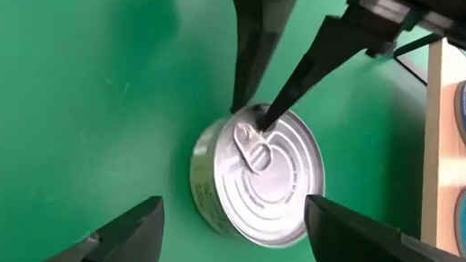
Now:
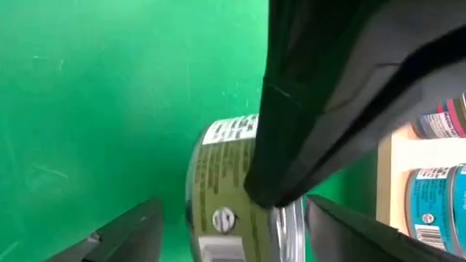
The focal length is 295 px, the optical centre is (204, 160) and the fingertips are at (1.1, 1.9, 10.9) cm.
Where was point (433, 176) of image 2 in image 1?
out of view
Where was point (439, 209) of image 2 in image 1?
out of view
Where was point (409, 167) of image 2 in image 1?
[460, 186]
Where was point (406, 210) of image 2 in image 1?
[455, 230]
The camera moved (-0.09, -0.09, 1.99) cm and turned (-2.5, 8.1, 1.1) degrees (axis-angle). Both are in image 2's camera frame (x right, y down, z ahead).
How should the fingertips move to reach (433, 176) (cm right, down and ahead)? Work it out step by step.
Same point in image 1: out of view, so can't triangulate
Depth: about 25.8 cm
Right of the camera: about 20.3 cm
Down from the camera: about 1.4 cm
Offset = (right, down, depth) - fingertips = (20.3, 1.4, 25.8) - (1.1, 1.9, 10.9) = (19.2, -0.5, 14.9) cm
If I closed now, would that point be between the fingertips? no
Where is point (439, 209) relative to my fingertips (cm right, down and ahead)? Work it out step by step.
Same point in image 1: out of view, so can't triangulate
Depth: about 24.1 cm
Right of the camera: about 19.5 cm
Down from the camera: about 4.1 cm
Offset = (right, down, depth) - fingertips = (19.5, 4.1, 24.1) - (1.1, 1.9, 10.9) = (18.4, 2.2, 13.2) cm
If I closed now, would that point be between the fingertips? no
